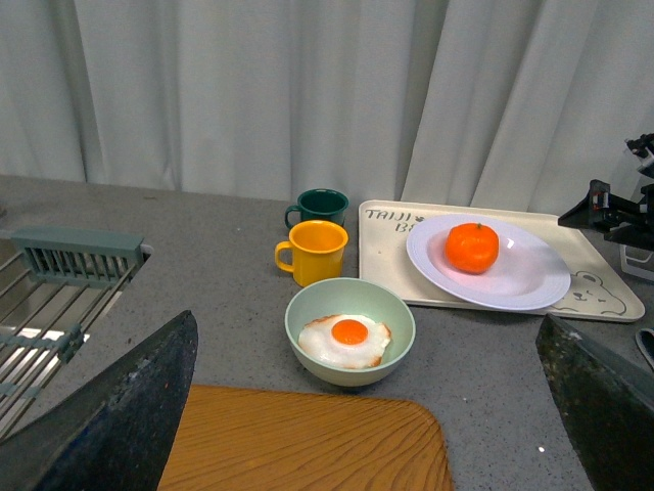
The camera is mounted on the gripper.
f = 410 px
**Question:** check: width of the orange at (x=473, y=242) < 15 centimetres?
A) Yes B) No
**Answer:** A

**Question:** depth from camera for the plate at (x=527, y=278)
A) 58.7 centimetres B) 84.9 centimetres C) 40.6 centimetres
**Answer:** A

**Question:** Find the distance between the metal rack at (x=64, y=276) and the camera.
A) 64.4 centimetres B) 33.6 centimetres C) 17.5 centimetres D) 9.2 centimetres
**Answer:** A

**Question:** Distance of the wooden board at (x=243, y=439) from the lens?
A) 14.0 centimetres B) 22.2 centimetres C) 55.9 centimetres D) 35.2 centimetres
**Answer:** D

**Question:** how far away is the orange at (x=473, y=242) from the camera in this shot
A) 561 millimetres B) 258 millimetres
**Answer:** A

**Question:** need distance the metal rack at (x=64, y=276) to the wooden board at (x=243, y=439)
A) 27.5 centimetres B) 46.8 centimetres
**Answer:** B

